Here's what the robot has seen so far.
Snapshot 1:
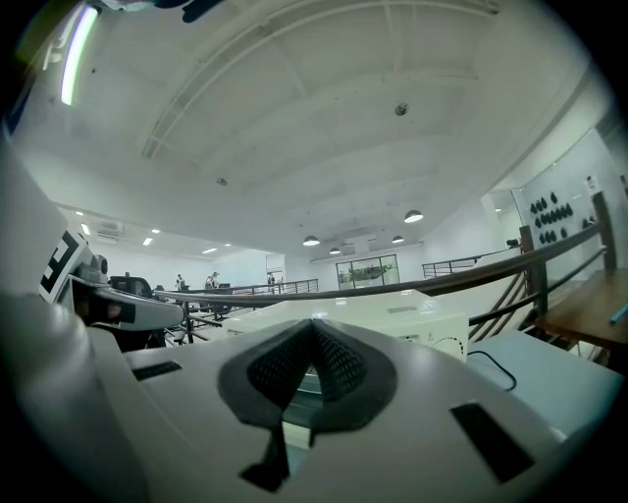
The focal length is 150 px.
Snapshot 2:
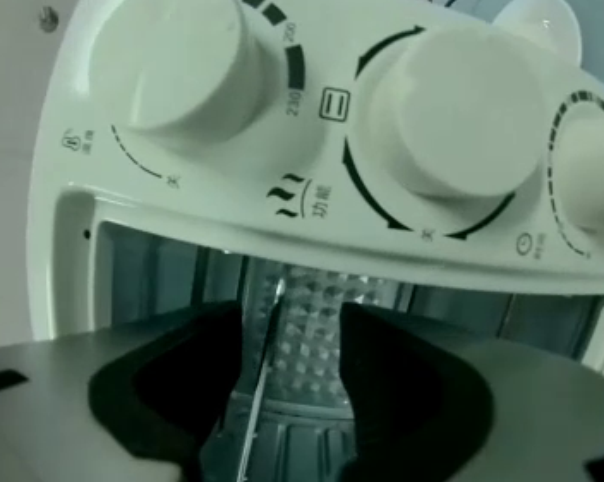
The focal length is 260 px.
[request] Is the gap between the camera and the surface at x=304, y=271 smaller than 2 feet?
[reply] yes
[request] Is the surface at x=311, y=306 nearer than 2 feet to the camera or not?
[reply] yes
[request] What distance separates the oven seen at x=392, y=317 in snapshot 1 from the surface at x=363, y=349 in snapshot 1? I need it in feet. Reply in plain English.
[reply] Around 0.5 feet.
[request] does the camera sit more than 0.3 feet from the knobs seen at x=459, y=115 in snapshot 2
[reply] no
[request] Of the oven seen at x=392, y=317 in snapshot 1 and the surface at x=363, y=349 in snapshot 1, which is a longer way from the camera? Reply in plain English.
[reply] The oven seen at x=392, y=317 in snapshot 1, it's more distant.
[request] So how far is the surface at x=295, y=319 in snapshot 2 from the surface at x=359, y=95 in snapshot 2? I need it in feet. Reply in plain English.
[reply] 1.0 feet or so.
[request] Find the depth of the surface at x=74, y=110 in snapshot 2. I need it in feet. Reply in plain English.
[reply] Around 0.2 feet.
